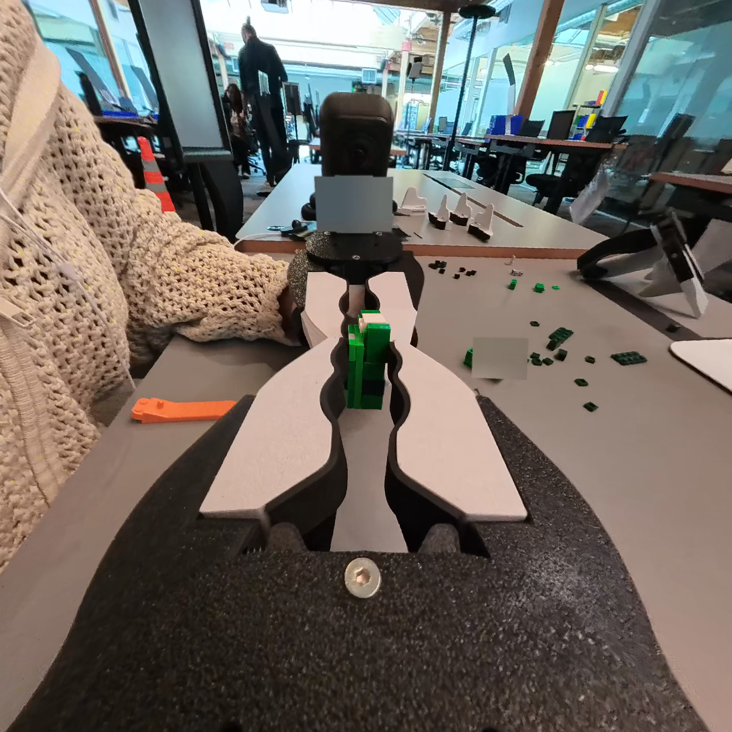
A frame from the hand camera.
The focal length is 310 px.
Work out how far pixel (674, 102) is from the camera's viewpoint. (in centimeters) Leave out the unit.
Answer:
367.2
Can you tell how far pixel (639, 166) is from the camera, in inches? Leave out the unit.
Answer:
162.5
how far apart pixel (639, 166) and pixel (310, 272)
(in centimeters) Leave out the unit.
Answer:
600.0
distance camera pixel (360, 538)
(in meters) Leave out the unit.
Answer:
0.173
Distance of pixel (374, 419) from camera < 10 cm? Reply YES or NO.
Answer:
NO
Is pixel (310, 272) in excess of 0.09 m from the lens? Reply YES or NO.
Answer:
YES
